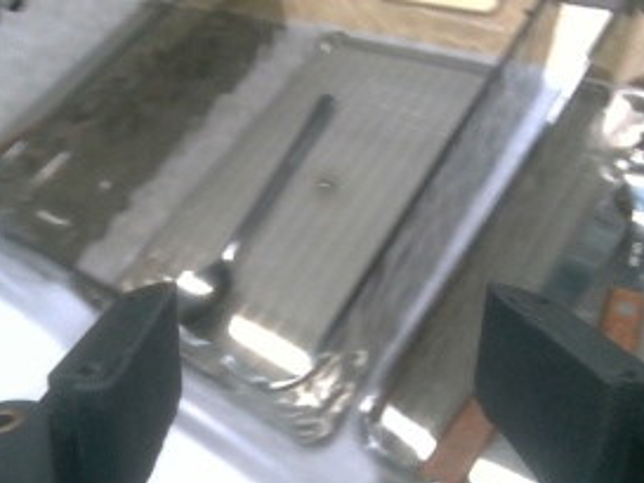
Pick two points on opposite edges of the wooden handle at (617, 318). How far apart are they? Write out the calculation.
Actual size ≈ 1.6 cm
Opposite edges: (602, 315), (641, 323)
Size in the image = √((641 - 602)² + (323 - 315)²) = 40 px
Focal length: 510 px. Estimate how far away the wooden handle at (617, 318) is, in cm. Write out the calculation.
Distance = focal length · actual size / size in the image = 510 · 1.6 / 40 = 20.4 cm
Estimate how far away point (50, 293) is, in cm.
29.1
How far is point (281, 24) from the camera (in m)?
0.376
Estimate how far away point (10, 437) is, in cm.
6.2
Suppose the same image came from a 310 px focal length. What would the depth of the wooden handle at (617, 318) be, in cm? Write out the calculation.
Distance = focal length · actual size / size in the image = 310 · 1.6 / 40 = 12.4 cm
